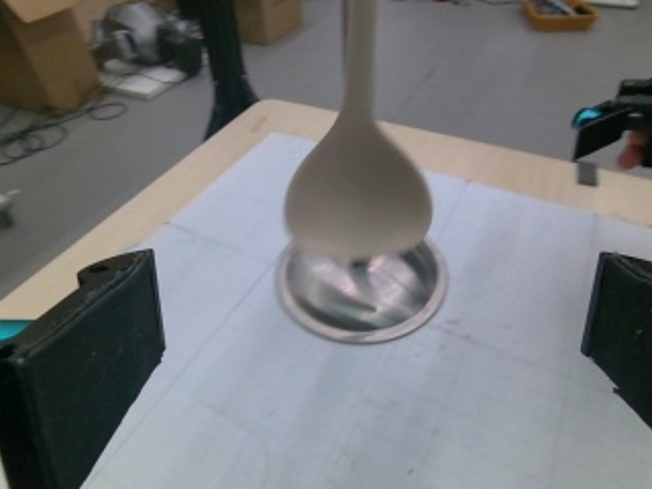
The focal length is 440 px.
Tell me whether the spot at pixel 437,412 is closer to the camera than the spot at pixel 604,78. -> Yes
The spot at pixel 608,41 — depth? Answer in a sentence. -> The camera is 2.33 meters from the spot at pixel 608,41.
Does the spot at pixel 469,51 fall at a range of less than 5 meters from the camera? -> Yes
i need the depth for the spot at pixel 327,282
Answer in a sentence. -> It's roughly 0.37 meters from the lens.
In this picture, how far from the camera is the spot at pixel 536,147? Answer in a sentence. -> Its depth is about 1.62 meters.
